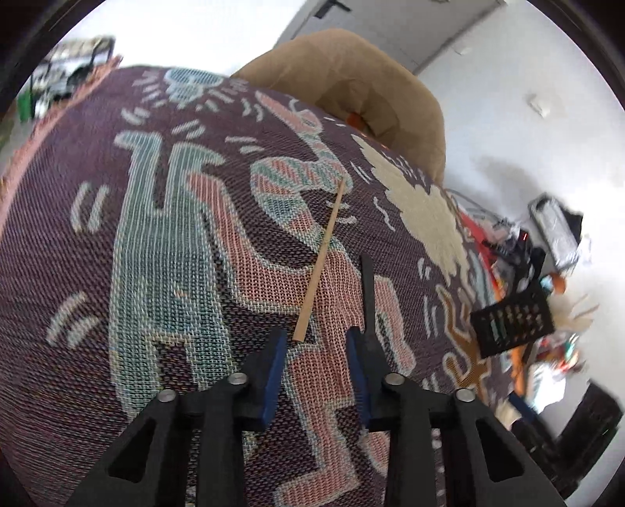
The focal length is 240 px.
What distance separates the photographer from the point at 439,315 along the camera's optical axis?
0.779 ft

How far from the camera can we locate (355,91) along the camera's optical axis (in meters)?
0.427

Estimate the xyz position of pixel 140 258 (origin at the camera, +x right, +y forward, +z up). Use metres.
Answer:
(-0.093, 0.103, 0.007)

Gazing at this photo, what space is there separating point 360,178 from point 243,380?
0.253m

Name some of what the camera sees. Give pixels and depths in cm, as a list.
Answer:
- wooden chopstick (320, 262): 16.7 cm
- black fork (367, 296): 18.1 cm
- woven blanket (168, 242): 11.6 cm

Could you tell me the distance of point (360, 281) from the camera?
0.188m

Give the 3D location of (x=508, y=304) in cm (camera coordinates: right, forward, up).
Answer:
(25.9, 24.1, -4.5)

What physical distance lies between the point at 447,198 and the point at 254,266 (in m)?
0.507

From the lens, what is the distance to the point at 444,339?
225 millimetres

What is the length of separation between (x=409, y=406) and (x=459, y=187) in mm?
1166

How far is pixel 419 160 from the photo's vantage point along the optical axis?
20.10 inches

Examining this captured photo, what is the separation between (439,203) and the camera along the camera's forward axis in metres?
0.409

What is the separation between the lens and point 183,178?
137 mm

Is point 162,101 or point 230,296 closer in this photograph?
point 230,296

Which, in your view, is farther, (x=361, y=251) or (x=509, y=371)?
(x=509, y=371)

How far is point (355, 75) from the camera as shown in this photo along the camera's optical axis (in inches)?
15.76

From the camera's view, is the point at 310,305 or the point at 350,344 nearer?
the point at 350,344

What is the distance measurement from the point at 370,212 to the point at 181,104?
227mm
